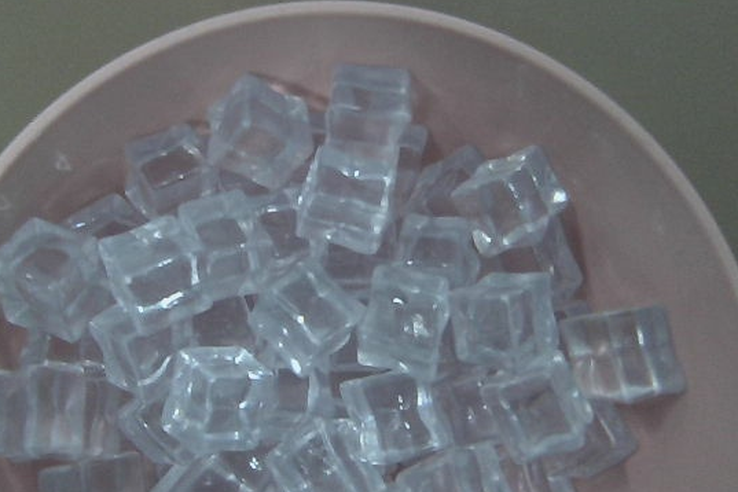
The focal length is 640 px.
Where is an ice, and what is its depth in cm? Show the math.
Location: (623, 359)
Opposite edges: (613, 311), (632, 401)
Size in pixels = √((632 - 613)² + (401 - 311)²) = 92 px
Actual size ≈ 2.5 cm
Distance from the camera = focal length · actual size / size in pixels = 640 · 2.5 / 92 = 17.4 cm
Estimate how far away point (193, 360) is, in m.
0.179
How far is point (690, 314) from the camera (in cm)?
17.1
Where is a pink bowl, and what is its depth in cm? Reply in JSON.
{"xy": [650, 243], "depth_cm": 17.6}
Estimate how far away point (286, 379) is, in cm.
18.3
